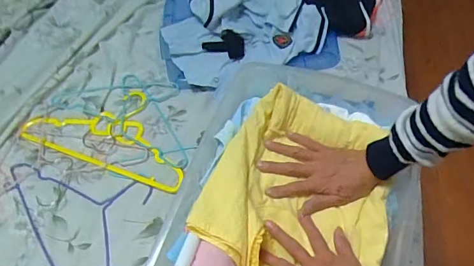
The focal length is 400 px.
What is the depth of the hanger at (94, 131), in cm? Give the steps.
Endpoints: (26, 122), (183, 181)
True size ≈ 36.2 cm
Apparent size = sqrt((183 - 26)^2 + (181 - 122)^2) = 168 px
Distance = focal length * true size / apparent size = 400 * 36.2 / 168 = 86.2 cm
